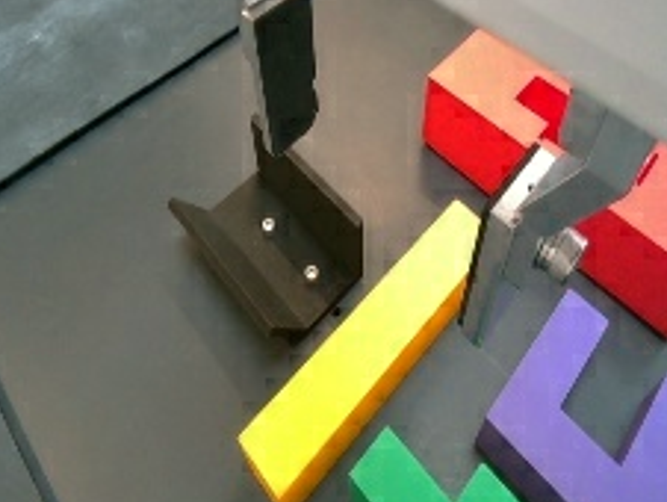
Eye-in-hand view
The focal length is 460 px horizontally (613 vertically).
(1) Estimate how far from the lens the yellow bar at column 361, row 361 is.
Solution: Depth: 28.1 centimeters.
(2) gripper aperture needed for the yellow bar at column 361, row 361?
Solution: Best guess: 4.9 centimeters.
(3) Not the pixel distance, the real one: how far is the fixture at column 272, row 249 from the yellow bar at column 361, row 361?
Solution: That's roughly 11.6 centimeters.
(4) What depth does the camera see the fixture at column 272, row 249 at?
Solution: The camera is 35.6 centimeters from the fixture at column 272, row 249.
